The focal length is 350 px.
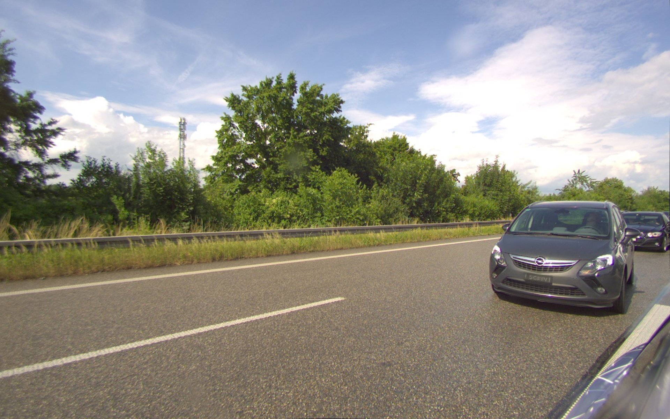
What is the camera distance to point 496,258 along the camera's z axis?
18.8 feet

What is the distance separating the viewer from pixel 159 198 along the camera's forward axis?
12043 mm

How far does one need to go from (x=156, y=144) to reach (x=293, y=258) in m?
6.55

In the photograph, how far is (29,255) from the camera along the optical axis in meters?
7.51

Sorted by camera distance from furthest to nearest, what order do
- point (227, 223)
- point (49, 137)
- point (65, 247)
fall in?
point (49, 137) → point (227, 223) → point (65, 247)

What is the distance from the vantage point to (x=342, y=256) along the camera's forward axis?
10522 millimetres

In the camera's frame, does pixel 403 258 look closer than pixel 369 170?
Yes

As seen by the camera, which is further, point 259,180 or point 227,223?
point 259,180

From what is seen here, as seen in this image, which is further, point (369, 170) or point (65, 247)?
point (369, 170)

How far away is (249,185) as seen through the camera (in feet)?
74.2

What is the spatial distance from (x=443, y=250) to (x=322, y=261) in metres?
4.93

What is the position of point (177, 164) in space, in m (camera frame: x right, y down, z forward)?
(-5.54, -1.44, 12.53)

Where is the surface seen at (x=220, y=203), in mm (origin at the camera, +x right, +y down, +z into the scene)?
(-5139, -85, 16175)

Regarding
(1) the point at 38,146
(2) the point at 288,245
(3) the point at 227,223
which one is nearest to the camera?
(2) the point at 288,245

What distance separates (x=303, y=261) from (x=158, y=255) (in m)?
3.71

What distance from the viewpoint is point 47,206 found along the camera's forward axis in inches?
432

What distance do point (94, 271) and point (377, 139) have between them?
69.4 ft

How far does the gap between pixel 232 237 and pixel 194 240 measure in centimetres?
121

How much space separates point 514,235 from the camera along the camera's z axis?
19.2 ft

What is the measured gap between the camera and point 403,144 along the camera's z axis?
31.4m

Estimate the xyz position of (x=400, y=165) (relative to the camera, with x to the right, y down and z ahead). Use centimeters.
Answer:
(558, -308, 2764)

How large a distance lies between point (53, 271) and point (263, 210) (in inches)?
348

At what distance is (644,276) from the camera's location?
25.2ft
